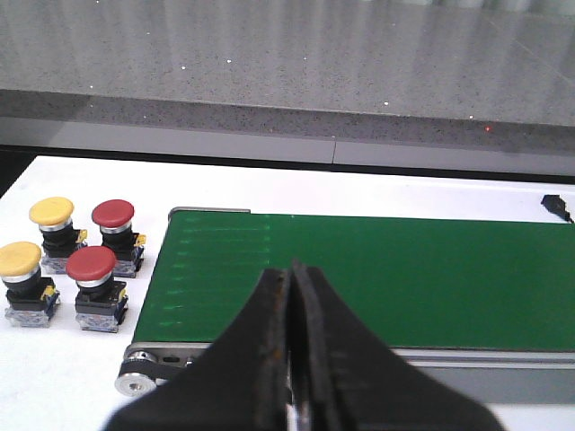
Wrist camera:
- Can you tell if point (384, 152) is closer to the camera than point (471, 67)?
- yes
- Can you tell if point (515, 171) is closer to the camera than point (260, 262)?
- no
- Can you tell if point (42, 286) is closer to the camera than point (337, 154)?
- yes
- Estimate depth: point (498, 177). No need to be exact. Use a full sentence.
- In this image, the depth of point (498, 177) is roughly 0.64 meters.
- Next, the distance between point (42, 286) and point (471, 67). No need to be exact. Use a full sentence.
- The real-world distance between point (42, 286) and point (471, 67) is approximately 0.68 meters.
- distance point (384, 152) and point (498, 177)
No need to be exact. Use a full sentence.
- In the real scene, point (384, 152) and point (498, 177) are separated by 0.17 meters, point to point.
